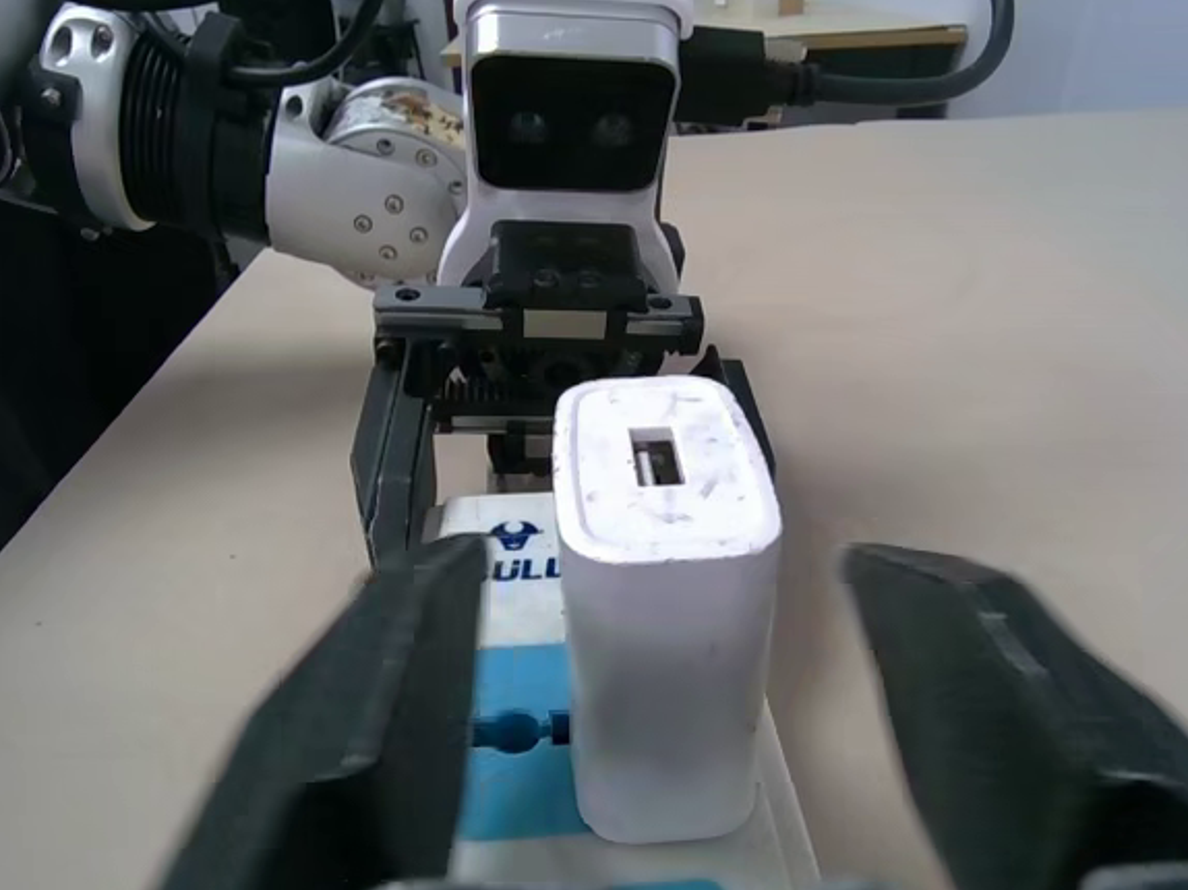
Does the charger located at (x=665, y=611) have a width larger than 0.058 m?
No.
